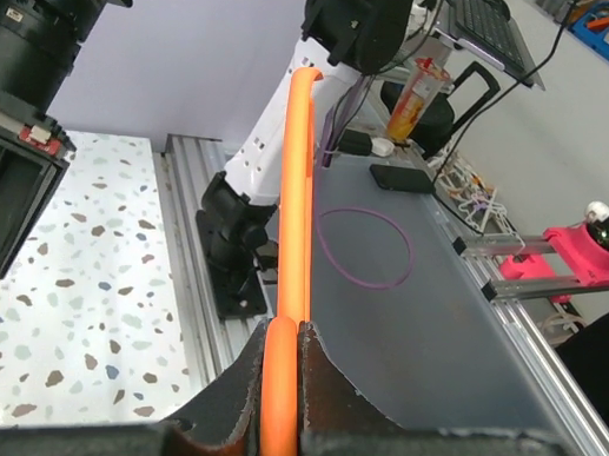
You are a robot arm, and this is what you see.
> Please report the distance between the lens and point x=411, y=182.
39.4 in
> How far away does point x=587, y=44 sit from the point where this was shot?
89.4 in
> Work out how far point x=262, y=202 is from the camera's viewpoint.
22.3 in
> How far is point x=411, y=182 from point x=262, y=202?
20.7 in
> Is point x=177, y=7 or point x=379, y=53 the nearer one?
point x=379, y=53
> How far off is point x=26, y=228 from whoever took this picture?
10.9 in
